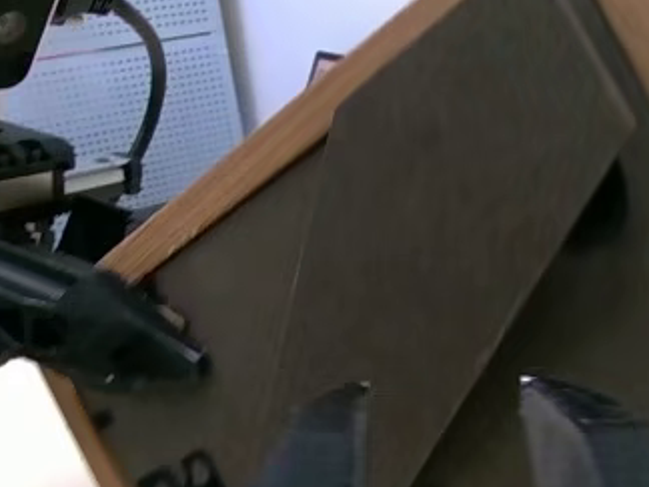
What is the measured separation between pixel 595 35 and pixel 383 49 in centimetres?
4.1

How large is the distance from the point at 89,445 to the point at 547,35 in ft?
0.517

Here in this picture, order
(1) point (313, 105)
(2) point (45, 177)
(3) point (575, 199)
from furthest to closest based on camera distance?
(2) point (45, 177)
(1) point (313, 105)
(3) point (575, 199)

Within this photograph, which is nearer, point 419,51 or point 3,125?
point 419,51

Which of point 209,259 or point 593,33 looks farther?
point 209,259

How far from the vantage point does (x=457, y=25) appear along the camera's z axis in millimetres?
142

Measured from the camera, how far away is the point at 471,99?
0.461 feet

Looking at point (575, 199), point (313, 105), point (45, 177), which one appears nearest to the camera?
point (575, 199)

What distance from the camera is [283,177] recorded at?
17.8cm

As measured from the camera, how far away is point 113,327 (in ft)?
0.615

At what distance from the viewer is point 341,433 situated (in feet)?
0.258

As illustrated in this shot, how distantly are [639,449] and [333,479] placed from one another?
0.029 meters

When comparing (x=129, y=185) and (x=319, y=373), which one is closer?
(x=319, y=373)

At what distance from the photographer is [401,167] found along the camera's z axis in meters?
0.150

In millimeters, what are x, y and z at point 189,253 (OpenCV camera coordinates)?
(-32, 3, 191)

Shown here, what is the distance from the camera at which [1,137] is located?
223 mm

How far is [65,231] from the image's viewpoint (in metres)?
0.244

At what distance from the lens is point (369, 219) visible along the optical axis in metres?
0.154

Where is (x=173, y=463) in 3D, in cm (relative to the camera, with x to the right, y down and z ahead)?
(-3.9, 5.7, 20.2)

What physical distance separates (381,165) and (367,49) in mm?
26

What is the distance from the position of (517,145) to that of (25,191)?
14.5 cm

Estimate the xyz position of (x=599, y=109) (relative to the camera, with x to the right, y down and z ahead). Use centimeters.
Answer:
(4.4, -2.1, 12.8)
